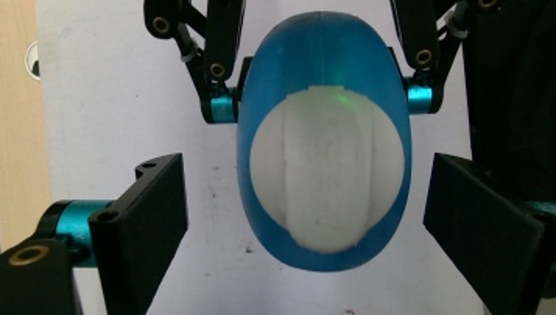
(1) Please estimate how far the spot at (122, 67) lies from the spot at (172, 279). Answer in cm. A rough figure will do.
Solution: about 26 centimetres
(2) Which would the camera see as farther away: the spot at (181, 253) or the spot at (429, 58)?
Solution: the spot at (181, 253)
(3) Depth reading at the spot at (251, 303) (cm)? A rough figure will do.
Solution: about 39 centimetres
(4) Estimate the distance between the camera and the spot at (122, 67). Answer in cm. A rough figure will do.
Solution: about 41 centimetres
